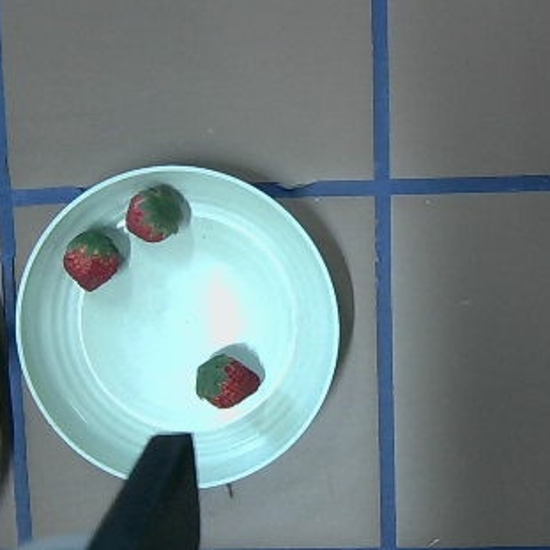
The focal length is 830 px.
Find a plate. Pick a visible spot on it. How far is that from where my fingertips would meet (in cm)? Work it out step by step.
Where the fingertips would meet: at (442, 450), depth ≈ 15.9 cm
Plate: at (237, 283), depth ≈ 51.0 cm
Forward = object depth − fingertip depth = 51.0 − 15.9 = 35.1 cm
Right of the fingertips ≈ -10.1 cm
Down from the fingertips ≈ -1.8 cm
Total distance = √(forward² + right² + down²) = √(35.1² + (-10.1)² + (-1.8)²) = 36.6 cm
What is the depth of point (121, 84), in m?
0.509
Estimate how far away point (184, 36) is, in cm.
50.5
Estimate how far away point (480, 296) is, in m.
0.512
